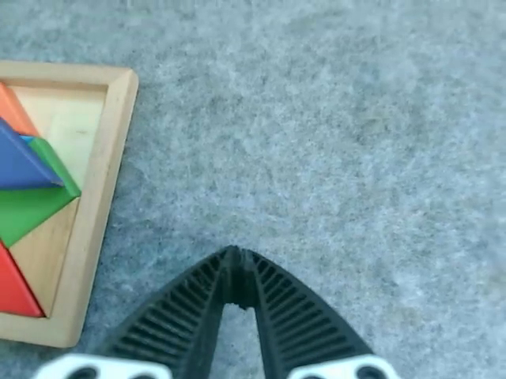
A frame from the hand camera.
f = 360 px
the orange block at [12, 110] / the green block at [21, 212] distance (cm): 5
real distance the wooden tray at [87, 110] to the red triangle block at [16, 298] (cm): 9
